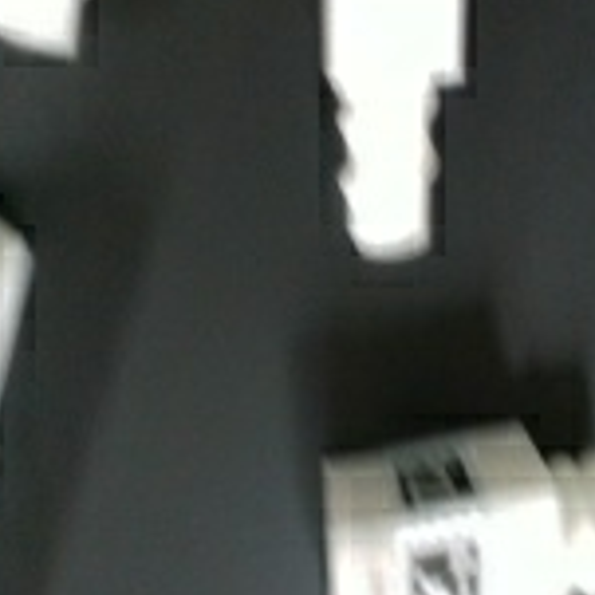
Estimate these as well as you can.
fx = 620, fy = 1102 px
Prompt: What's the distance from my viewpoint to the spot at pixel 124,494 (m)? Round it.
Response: 0.19 m.

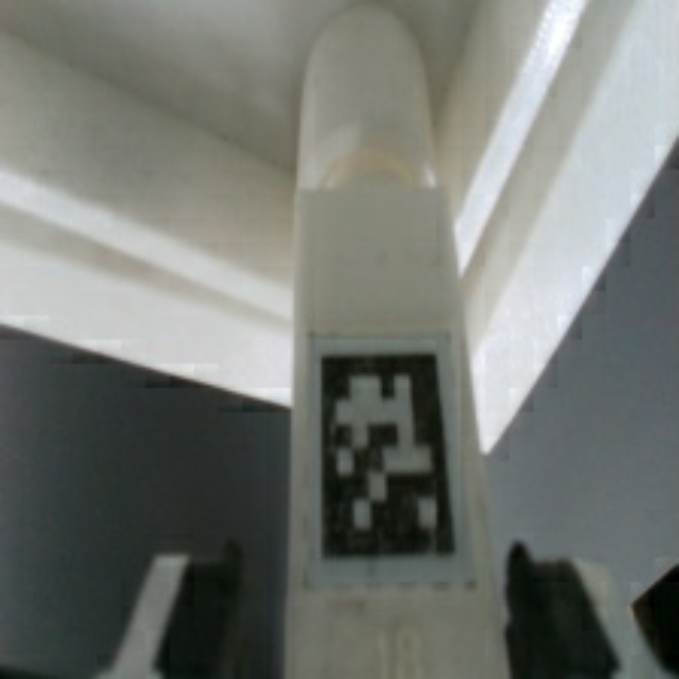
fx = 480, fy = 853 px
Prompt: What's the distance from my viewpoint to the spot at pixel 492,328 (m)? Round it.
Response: 0.13 m.

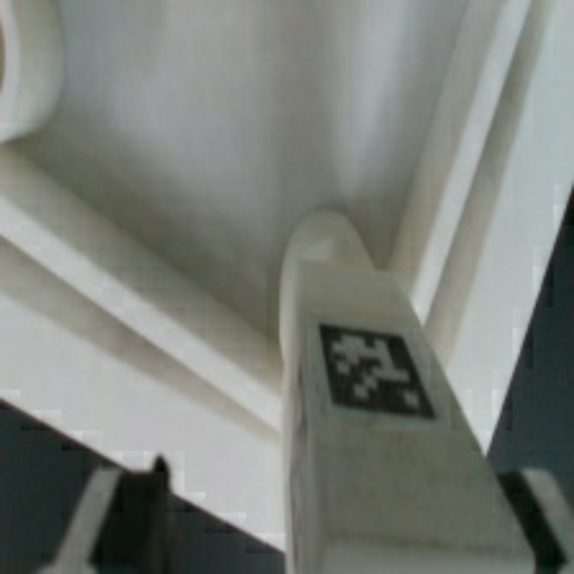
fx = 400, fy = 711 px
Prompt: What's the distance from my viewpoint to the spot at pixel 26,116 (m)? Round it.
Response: 0.11 m.

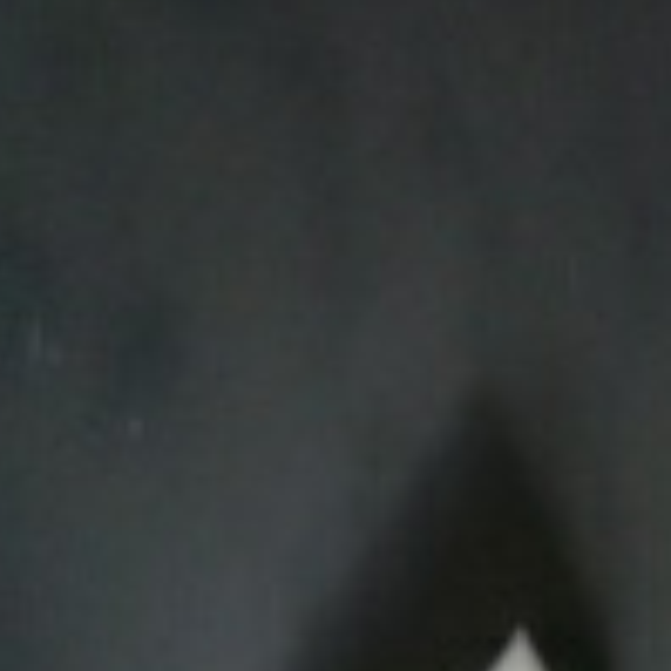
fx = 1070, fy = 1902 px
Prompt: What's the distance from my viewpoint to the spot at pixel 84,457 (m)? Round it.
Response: 0.16 m.

